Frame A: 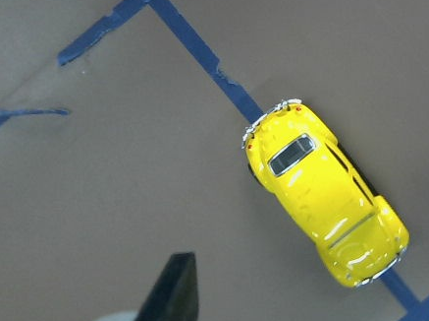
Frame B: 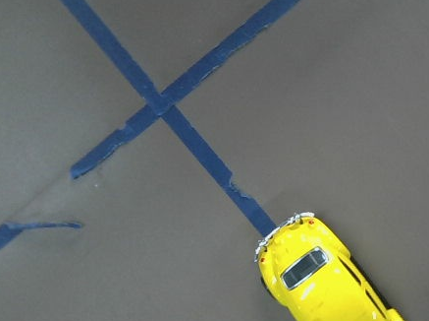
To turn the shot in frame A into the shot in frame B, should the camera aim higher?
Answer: yes
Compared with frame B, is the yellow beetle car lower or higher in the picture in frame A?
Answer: higher
